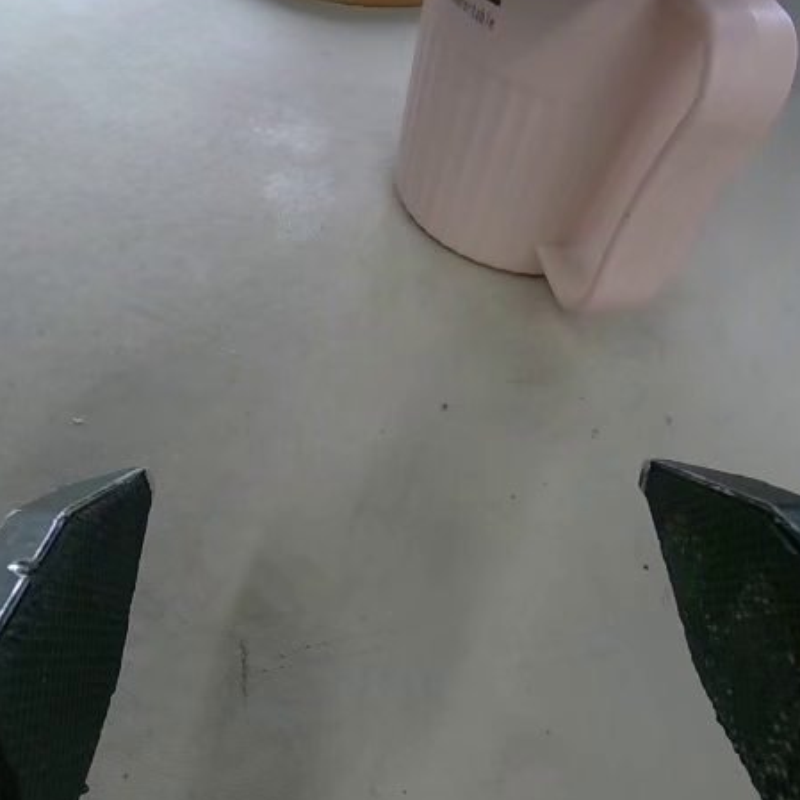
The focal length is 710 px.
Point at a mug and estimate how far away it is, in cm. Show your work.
Position in the image: (549, 145)
Edges: (400, 147), (754, 147)
Apparent size = 754 - 400 = 354 px
Actual size: about 8.7 cm
Depth = focal length * actual size / apparent size = 710 * 8.7 / 354 = 17.4 cm
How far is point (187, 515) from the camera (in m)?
0.140
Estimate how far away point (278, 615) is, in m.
0.130
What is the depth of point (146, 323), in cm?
16.8
